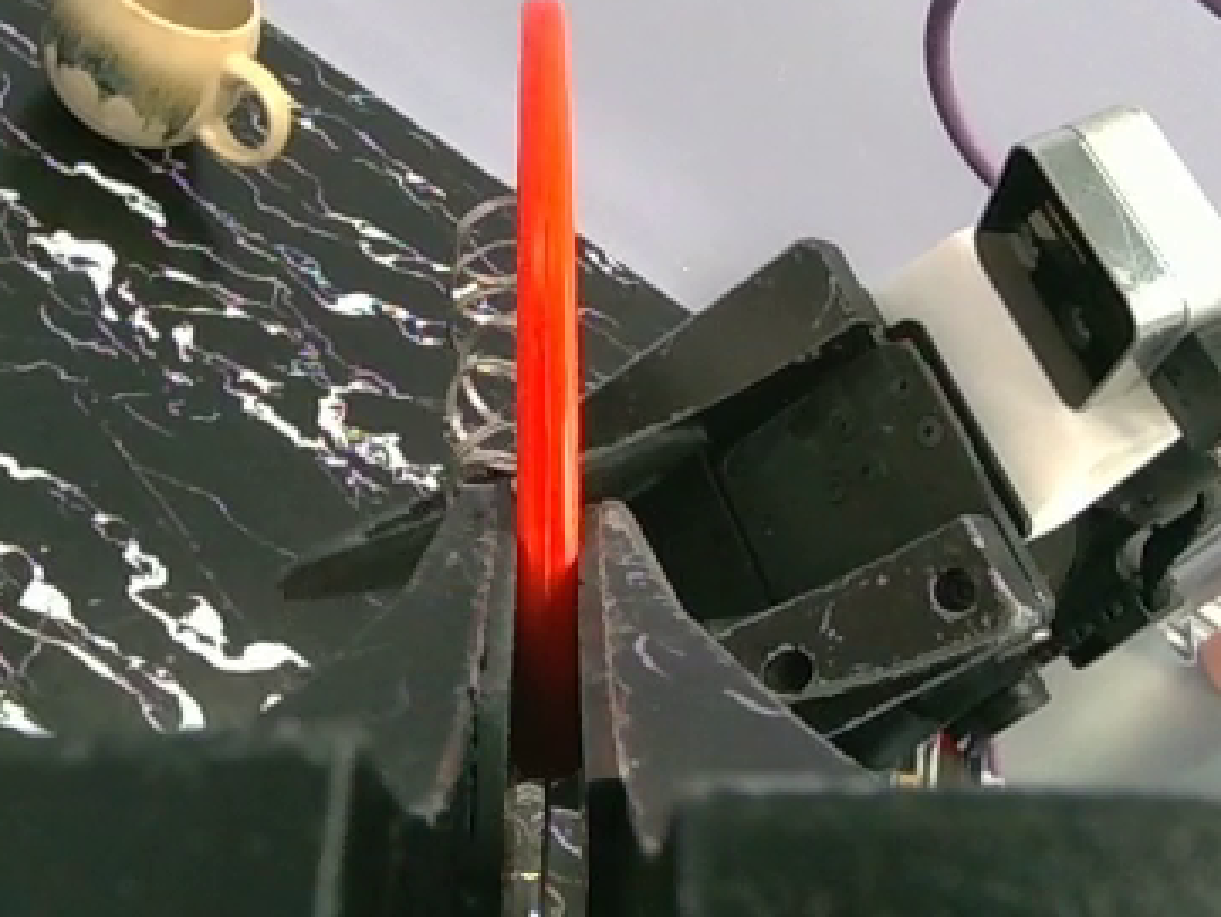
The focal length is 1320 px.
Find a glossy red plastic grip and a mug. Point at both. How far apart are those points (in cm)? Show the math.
Glossy red plastic grip: pixel (553, 279), depth ≈ 14.1 cm
Mug: pixel (153, 25), depth ≈ 62.1 cm
Gap in the image plane ≈ 24.8 cm
Depth gap = 62.1 − 14.1 = 48.0 cm
Total distance = √(gap in the image plane² + depth gap²) = √(24.8² + 48.0²) = 54.0 cm
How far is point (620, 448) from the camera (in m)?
0.26
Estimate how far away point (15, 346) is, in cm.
57.1
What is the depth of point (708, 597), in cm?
27.8
